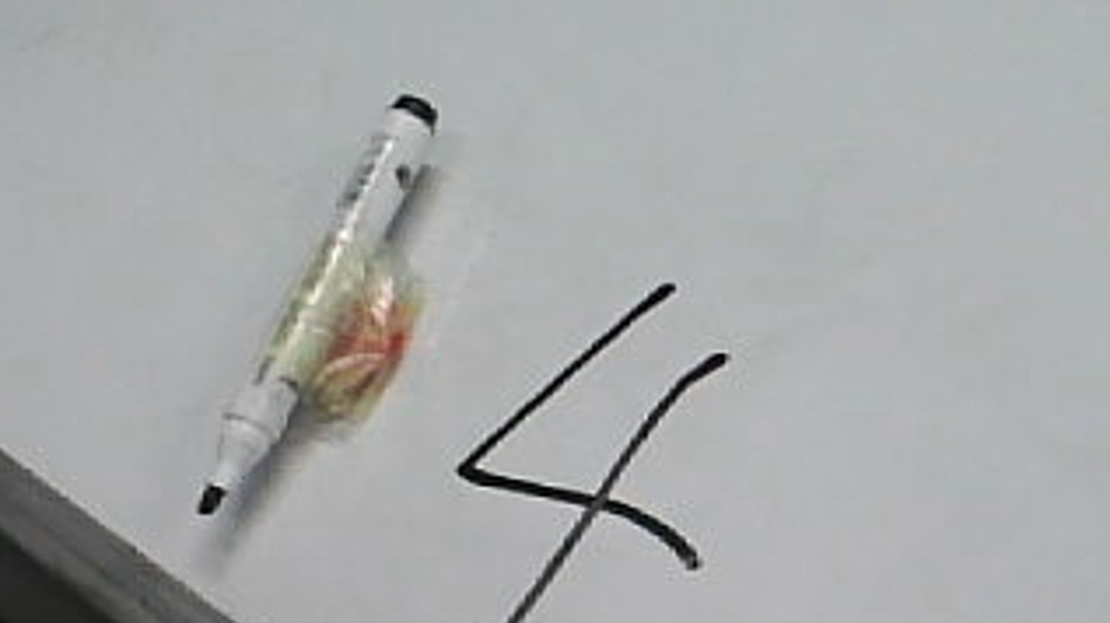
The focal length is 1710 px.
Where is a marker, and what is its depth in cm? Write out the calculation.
Pixel: (390, 166)
Endpoints: (208, 512), (425, 104)
Size in pixels = √((425 − 208)² + (512 − 104)²) = 462 px
True size ≈ 12.6 cm
Depth = focal length × true size / size in pixels = 1710 × 12.6 / 462 = 46.6 cm
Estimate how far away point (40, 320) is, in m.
0.528
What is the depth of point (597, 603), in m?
0.384
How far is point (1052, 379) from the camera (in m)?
0.365
